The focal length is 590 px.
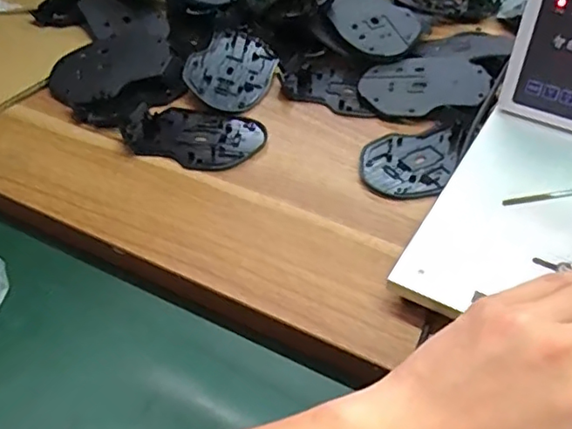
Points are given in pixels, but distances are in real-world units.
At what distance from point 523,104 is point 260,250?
240 mm

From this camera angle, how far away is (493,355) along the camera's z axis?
0.24 m

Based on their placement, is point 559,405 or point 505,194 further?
point 505,194

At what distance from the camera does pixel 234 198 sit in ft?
1.46

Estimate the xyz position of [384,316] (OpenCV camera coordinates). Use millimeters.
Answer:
(62, 64, 367)

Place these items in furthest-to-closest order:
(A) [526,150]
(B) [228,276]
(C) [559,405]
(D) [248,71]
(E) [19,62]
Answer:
(E) [19,62] → (D) [248,71] → (A) [526,150] → (B) [228,276] → (C) [559,405]

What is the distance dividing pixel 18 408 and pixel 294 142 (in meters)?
0.28

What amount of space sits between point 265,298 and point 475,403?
0.546 feet

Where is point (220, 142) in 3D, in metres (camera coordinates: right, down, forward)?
(-0.054, -0.059, 0.486)

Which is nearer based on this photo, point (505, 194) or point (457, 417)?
point (457, 417)

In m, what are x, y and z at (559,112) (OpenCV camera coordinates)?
(0.208, -0.077, 0.450)

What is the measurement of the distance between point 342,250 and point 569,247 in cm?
14.4

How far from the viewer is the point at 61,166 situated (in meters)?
0.47

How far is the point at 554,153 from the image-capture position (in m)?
0.44

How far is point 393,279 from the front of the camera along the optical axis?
1.169ft

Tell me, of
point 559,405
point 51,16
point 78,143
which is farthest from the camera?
point 51,16

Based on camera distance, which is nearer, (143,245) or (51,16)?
(143,245)

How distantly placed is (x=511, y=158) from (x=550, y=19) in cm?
10.0

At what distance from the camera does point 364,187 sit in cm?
45.3

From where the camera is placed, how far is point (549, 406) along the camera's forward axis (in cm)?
22.9

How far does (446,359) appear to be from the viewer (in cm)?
25.7

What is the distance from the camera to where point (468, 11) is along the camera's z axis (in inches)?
25.10

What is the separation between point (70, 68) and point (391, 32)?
1.003ft
